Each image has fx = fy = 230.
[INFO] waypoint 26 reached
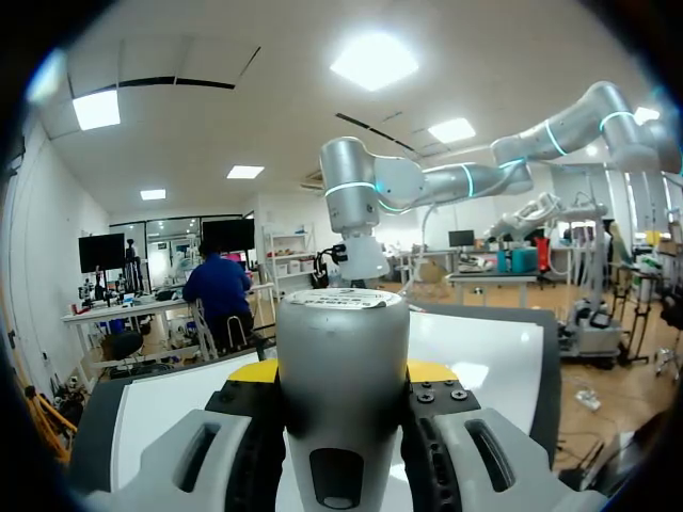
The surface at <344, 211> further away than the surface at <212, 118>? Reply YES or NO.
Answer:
NO
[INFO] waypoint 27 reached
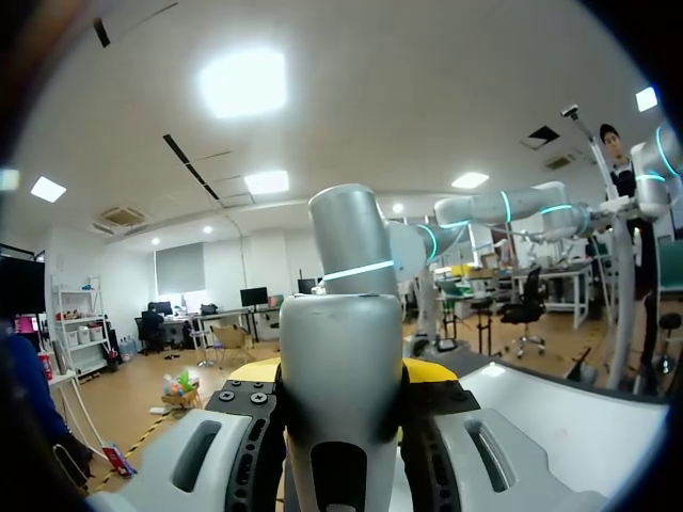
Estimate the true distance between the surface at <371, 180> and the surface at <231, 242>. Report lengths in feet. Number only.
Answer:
11.1
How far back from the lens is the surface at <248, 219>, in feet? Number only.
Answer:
13.2
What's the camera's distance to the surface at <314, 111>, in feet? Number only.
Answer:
5.7
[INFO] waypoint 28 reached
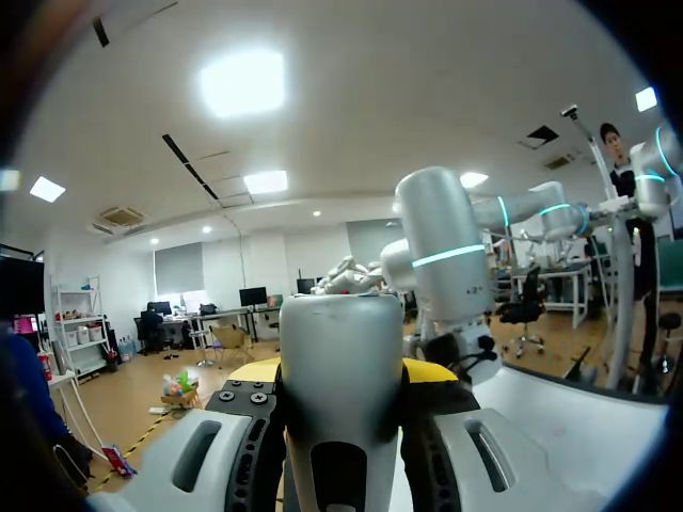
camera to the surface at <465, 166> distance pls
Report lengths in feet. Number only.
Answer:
10.4
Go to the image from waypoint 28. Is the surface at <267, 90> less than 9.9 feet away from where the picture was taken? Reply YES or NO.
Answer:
YES
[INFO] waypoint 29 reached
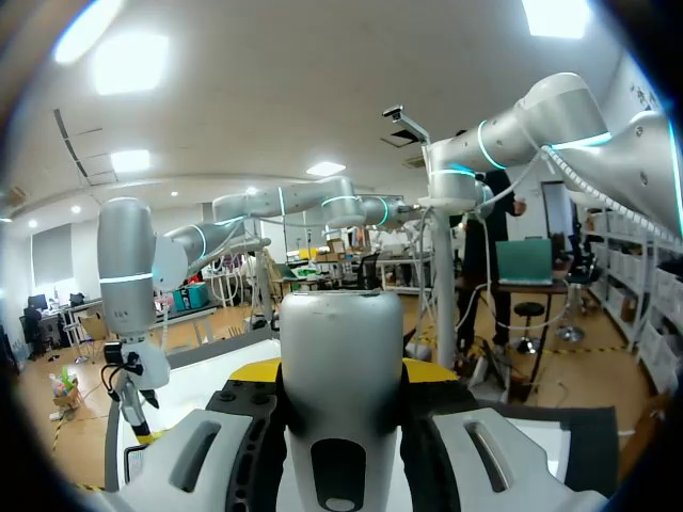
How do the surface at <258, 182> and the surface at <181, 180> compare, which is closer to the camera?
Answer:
surface at <181, 180>
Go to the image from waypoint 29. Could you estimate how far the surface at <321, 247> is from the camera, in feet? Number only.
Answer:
17.2
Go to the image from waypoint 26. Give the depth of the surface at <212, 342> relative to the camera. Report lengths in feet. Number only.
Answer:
5.6
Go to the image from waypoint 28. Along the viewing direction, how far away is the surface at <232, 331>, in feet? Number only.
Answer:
9.5
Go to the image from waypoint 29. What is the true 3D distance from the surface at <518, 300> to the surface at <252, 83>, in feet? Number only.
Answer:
12.6
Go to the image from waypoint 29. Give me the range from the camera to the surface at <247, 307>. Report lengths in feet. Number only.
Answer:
13.7
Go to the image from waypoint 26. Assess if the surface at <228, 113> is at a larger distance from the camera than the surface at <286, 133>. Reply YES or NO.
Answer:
NO
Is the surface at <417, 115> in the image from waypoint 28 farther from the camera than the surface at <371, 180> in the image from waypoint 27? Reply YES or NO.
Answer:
NO
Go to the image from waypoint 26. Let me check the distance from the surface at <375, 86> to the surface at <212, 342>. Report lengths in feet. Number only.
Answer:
9.5
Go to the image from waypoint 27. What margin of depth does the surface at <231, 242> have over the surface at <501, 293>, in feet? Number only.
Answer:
3.0
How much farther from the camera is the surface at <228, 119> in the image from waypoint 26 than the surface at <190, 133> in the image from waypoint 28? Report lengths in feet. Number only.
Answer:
1.6
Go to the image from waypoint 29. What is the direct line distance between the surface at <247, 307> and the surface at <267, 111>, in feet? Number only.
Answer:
11.7
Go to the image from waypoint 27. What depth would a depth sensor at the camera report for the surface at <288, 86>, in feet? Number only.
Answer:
4.4
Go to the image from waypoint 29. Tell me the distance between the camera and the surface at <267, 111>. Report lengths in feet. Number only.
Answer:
6.5
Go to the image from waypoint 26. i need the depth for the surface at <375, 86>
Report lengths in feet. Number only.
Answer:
5.6
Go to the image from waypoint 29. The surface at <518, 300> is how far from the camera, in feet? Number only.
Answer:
7.5
